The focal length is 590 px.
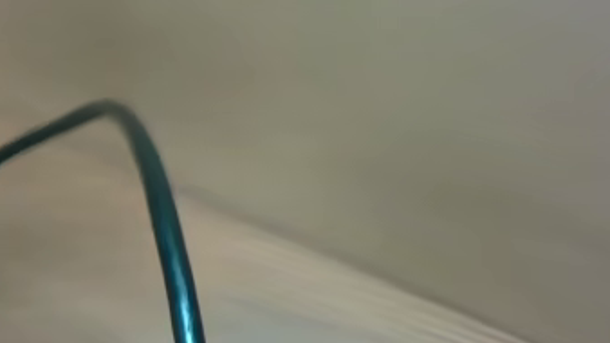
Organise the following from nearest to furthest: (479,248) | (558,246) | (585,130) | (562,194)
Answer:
(585,130) → (562,194) → (558,246) → (479,248)

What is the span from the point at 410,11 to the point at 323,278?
253mm

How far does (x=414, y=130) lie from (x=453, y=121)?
0.089 ft

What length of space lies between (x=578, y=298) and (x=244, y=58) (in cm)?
30.4

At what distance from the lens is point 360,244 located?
510 millimetres

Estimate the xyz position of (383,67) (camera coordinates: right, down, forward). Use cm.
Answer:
(4.8, -6.6, 38.7)

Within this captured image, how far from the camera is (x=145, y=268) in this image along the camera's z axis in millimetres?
497

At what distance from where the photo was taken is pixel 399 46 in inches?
14.65

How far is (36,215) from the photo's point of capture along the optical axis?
514mm

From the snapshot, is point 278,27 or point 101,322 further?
point 101,322

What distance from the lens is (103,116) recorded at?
1.690 ft

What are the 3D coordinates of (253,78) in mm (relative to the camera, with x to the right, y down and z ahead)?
(-39, -68, 428)

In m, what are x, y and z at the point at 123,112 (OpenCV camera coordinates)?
(-0.160, -0.052, 0.502)

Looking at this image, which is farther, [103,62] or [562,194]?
[103,62]

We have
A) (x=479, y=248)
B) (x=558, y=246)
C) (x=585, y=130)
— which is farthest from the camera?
(x=479, y=248)

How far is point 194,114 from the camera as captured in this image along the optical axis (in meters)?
0.474

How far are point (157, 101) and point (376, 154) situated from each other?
18.3 centimetres

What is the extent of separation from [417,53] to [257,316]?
9.74 inches

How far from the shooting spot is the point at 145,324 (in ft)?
1.518

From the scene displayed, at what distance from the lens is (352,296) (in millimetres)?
513

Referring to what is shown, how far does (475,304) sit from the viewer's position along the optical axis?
0.509 m

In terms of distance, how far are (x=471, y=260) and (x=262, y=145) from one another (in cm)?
18.6
